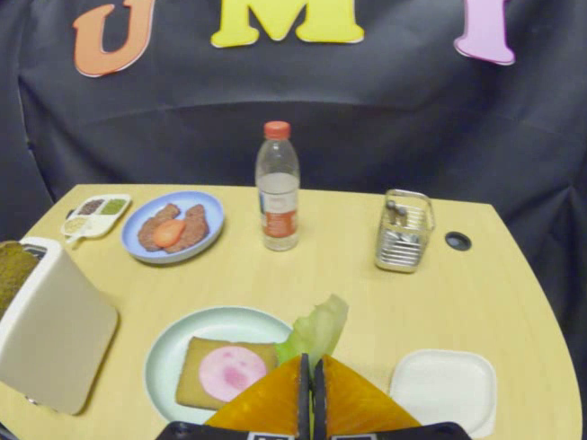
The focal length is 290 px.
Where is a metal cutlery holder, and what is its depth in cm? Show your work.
Location: (404, 232)
Endpoints: (378, 227), (429, 237)
Span in pixels = sqrt((429 - 378)^2 + (237 - 227)^2) = 52 px
True span ≈ 7.6 cm
Distance from the camera = focal length * true span / span in pixels = 290 * 7.6 / 52 = 42.4 cm
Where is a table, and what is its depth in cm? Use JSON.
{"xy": [525, 334], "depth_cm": 32.5}
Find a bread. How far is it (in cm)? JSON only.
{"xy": [194, 371], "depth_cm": 27.0}
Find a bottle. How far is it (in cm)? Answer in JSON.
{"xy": [278, 189], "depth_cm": 39.5}
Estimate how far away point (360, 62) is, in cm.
54.2
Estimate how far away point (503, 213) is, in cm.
77.5
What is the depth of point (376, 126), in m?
0.650
